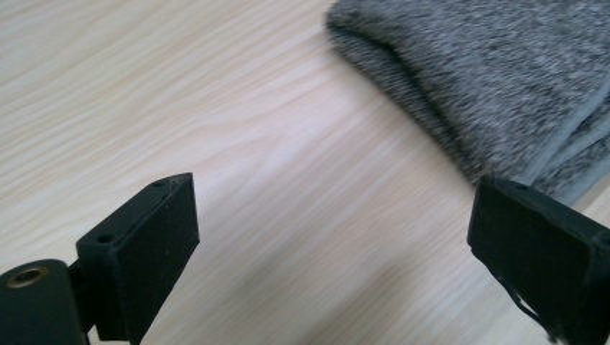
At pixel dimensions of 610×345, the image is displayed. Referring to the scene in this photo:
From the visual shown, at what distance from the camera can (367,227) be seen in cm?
13.3

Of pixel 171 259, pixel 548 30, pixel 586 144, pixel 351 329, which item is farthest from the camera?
pixel 548 30

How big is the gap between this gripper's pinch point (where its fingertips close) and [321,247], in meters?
0.029

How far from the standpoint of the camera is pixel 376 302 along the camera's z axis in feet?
0.397

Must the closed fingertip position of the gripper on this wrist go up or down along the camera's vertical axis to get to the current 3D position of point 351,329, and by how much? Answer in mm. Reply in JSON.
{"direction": "down", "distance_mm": 52}

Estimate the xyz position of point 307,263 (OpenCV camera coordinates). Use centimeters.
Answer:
(0.1, 3.7, 12.7)

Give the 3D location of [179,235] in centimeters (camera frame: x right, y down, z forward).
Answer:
(-3.4, 1.7, 8.5)

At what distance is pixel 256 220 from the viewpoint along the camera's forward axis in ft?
0.443

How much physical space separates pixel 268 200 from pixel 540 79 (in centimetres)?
13.9

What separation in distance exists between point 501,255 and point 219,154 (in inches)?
4.63

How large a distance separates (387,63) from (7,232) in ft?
0.625

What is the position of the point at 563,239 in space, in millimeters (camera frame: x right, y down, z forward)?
(55, 14, 66)

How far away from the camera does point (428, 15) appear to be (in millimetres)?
156

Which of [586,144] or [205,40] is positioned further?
[205,40]

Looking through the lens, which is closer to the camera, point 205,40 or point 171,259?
point 171,259

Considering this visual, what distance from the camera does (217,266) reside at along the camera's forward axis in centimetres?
12.7

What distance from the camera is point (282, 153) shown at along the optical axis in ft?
0.484

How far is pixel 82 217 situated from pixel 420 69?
0.554 feet

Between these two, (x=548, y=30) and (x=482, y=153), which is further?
(x=548, y=30)

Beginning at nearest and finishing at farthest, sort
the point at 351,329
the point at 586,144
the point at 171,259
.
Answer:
the point at 171,259 < the point at 351,329 < the point at 586,144

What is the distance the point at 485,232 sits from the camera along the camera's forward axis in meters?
0.089

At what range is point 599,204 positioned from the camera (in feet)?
0.443

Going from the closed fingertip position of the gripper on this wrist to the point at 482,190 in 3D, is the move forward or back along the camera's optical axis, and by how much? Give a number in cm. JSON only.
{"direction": "back", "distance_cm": 2.5}

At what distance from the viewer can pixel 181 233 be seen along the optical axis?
0.284 feet

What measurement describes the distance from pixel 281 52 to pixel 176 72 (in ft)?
0.190

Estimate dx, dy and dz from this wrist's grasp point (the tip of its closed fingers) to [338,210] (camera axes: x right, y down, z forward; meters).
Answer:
(0.005, 0.009, 0.023)
